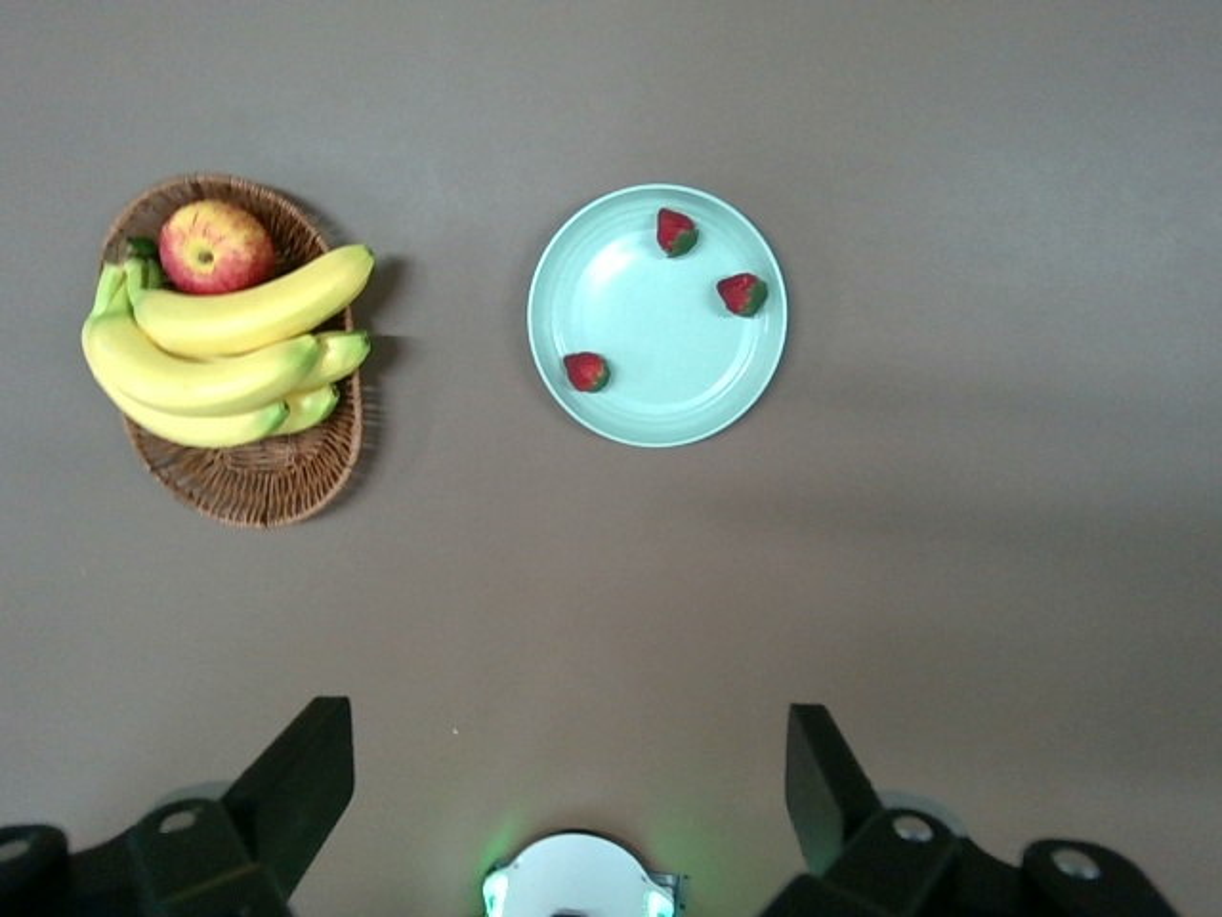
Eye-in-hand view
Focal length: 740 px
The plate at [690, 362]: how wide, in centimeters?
19.8cm

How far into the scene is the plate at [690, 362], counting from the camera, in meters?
0.595m

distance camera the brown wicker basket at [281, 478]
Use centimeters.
63.3cm

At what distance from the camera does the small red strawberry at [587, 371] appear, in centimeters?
57.6cm

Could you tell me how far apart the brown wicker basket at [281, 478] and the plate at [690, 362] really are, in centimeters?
36.1cm

